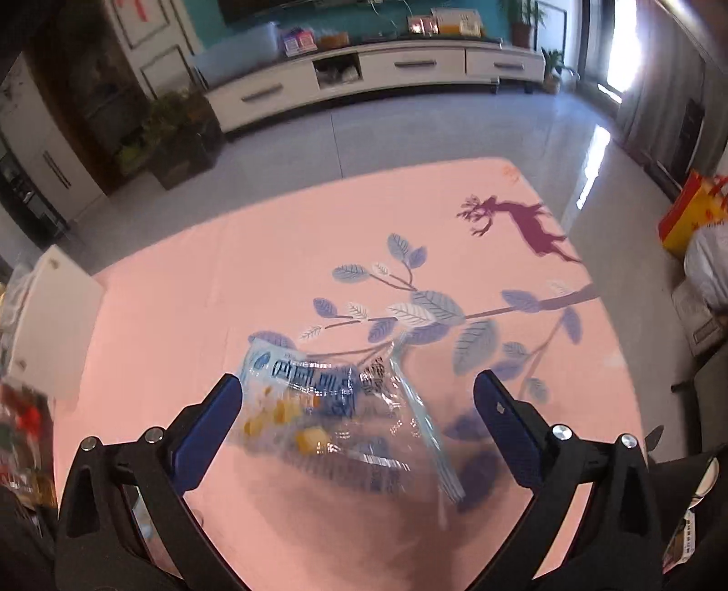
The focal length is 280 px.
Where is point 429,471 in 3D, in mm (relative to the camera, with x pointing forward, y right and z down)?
(135, 39, 101)

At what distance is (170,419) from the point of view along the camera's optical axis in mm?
170

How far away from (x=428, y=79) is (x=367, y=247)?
62.58 inches

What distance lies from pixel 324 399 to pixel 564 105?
2.26 metres

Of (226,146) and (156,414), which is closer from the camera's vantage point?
(156,414)

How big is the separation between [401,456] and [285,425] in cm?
7.5

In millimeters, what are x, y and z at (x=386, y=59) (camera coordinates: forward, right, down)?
(1098, 139, -1260)

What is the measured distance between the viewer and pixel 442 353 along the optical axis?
0.17m

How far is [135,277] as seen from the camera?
0.26m

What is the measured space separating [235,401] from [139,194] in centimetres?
214.6

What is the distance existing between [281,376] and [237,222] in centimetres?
17.8

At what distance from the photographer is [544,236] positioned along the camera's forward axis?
0.20m

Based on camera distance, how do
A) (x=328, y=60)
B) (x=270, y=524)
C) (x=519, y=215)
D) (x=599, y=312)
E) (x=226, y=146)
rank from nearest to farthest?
(x=270, y=524) < (x=599, y=312) < (x=519, y=215) < (x=328, y=60) < (x=226, y=146)

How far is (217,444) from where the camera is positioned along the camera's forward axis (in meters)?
0.08

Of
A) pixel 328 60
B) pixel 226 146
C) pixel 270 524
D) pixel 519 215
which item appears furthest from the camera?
pixel 226 146

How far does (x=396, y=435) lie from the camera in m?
0.15

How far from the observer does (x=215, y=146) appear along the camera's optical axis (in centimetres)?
127.0

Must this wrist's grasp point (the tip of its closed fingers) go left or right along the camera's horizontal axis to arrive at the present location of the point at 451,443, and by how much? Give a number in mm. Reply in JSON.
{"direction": "right", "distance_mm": 51}

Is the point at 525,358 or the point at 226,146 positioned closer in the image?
the point at 525,358

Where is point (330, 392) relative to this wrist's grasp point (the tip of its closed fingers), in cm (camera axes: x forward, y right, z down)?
(3.9, -2.0, 2.4)

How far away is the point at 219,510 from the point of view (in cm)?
13.1

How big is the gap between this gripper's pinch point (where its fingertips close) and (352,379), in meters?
0.04

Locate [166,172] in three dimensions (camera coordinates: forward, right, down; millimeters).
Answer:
(1208, -1119, -710)

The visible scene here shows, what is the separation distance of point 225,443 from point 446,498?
5.79 inches

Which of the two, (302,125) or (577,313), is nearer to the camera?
(577,313)

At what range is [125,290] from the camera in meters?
0.26

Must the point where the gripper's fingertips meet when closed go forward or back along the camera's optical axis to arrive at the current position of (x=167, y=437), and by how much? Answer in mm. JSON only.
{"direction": "back", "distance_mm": 69}
